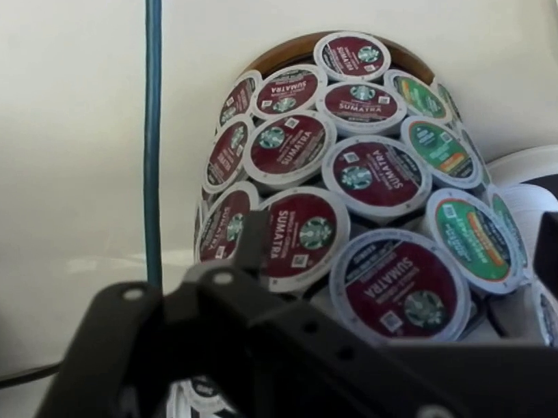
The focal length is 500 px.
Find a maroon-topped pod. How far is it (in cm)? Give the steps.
Position in the image: (403, 285)
Edges: (329, 288), (466, 282)
Apparent size = √((466 - 329)² + (288 - 282)²) = 137 px
True size ≈ 5.1 cm
Distance = focal length · true size / apparent size = 500 · 5.1 / 137 = 18.6 cm
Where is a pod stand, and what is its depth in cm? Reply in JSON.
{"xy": [285, 50], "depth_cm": 36.2}
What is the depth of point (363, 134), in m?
0.260
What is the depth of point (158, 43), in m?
0.286
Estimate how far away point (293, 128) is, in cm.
26.6
